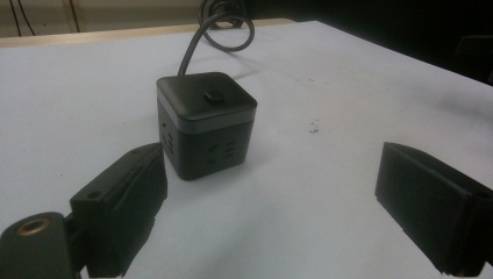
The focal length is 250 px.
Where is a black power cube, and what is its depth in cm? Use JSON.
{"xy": [206, 107], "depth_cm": 16.6}
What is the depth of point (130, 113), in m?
0.243
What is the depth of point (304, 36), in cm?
53.7
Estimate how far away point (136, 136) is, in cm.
21.9
